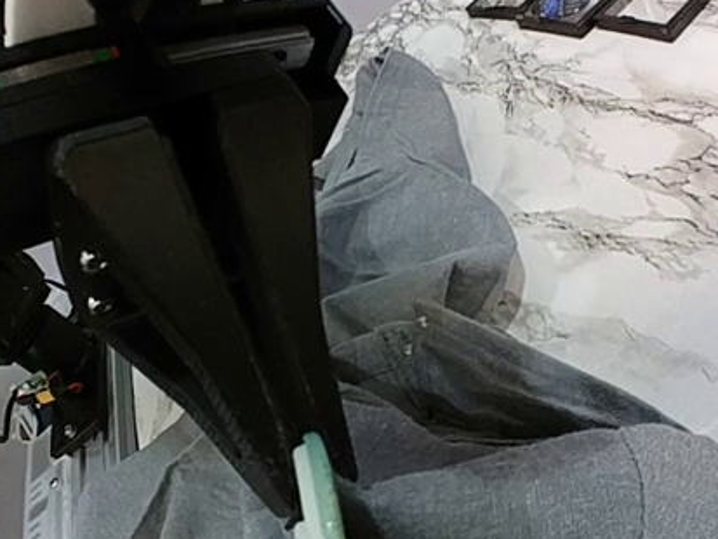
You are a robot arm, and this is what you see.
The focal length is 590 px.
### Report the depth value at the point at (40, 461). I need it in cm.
approx. 45.7 cm

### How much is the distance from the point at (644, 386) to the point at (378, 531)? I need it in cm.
approx. 16.9 cm

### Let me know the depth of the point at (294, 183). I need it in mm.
approx. 110 mm

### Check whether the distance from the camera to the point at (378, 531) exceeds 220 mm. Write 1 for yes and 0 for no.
0

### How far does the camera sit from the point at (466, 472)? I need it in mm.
approx. 104 mm

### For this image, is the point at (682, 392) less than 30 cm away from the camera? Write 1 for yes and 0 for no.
1

